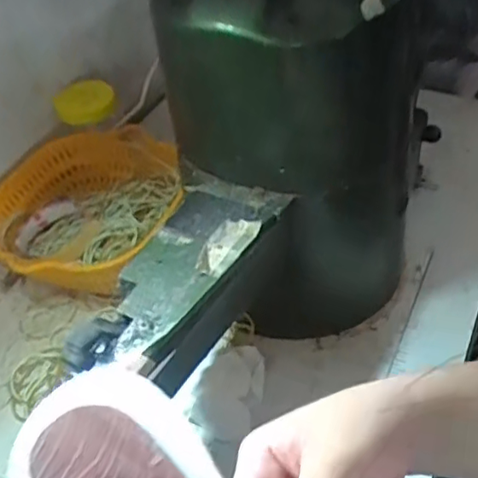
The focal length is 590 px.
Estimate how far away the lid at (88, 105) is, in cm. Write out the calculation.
Endpoints: (52, 101), (115, 101)
Real size ≈ 7.3 cm
Apparent size = 115 - 52 = 63 px
Distance = focal length · real size / apparent size = 590 · 7.3 / 63 = 68.4 cm
